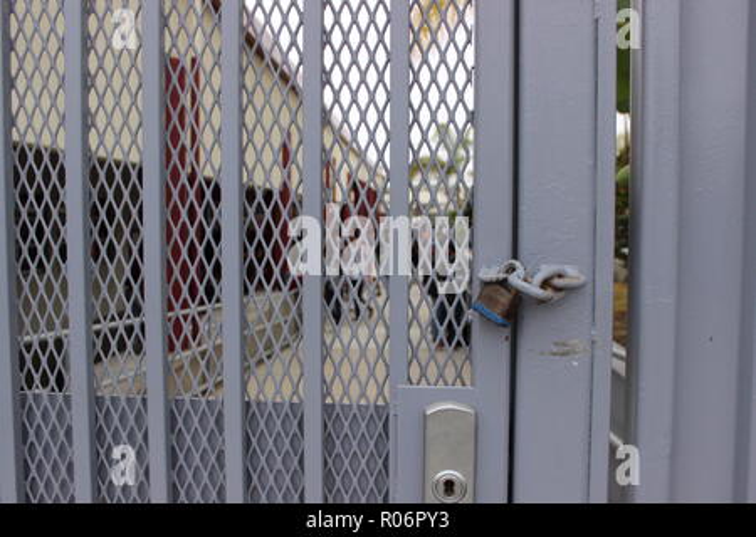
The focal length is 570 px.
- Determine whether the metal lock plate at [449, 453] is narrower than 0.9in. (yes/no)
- no
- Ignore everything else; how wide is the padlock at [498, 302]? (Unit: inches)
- 1.7in
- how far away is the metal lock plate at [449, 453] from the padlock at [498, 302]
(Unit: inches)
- 6.8in
